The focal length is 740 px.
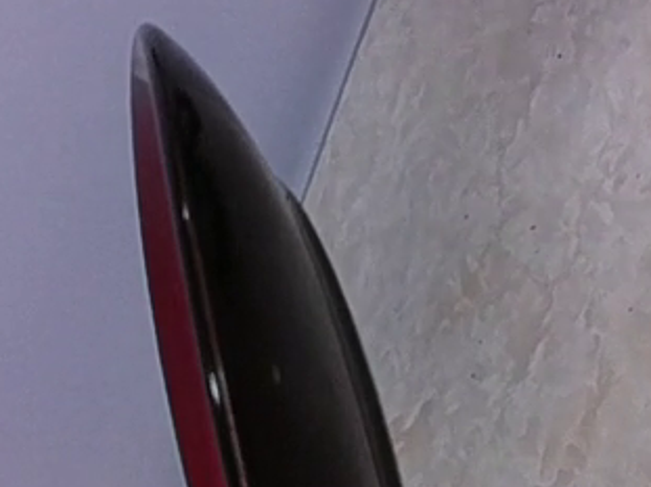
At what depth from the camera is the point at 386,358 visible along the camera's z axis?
45.0 cm

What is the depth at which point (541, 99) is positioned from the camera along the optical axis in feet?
1.298

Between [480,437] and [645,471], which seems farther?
[480,437]

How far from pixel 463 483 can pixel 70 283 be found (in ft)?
1.117

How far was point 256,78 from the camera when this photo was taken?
1.943 feet

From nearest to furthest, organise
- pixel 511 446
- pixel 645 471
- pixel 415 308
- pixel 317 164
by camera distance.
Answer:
pixel 645 471
pixel 511 446
pixel 415 308
pixel 317 164

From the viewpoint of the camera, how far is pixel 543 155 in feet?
1.258

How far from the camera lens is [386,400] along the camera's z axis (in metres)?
0.438

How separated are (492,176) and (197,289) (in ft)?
1.190

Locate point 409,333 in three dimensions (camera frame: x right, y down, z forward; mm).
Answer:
(50, 54, 439)

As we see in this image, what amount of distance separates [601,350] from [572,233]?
2.50 inches

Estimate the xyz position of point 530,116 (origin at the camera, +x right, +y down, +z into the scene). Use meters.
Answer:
(0.114, -0.072, 0.400)

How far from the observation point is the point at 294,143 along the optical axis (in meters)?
0.617

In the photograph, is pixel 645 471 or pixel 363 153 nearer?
pixel 645 471

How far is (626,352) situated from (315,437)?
10.64 inches

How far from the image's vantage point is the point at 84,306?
0.560 metres

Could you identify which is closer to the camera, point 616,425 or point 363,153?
point 616,425

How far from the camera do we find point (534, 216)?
14.83 inches

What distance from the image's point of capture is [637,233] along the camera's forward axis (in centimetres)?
31.9

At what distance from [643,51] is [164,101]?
1.069 feet

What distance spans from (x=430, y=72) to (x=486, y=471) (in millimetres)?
272

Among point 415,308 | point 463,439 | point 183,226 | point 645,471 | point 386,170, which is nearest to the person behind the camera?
point 183,226

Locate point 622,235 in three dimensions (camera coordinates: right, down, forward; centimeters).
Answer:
(13.8, -0.4, 32.5)
